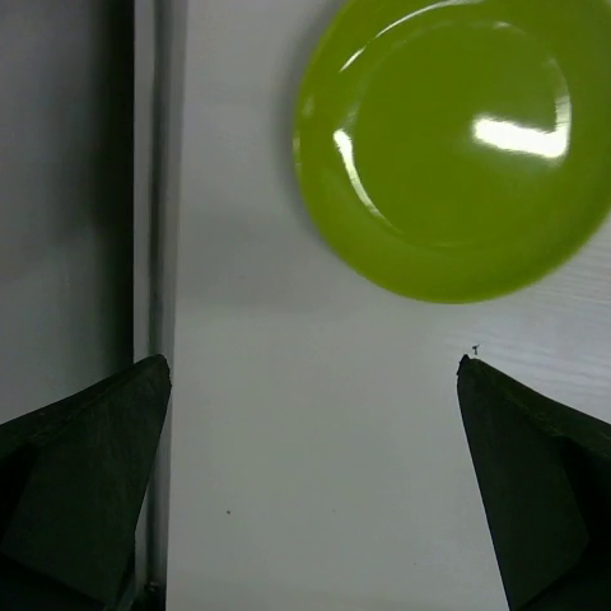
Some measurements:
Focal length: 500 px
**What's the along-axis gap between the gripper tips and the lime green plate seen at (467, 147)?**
Around 11.4 cm to go.

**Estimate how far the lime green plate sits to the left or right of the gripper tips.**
Roughly 6.7 cm to the right for the lime green plate.

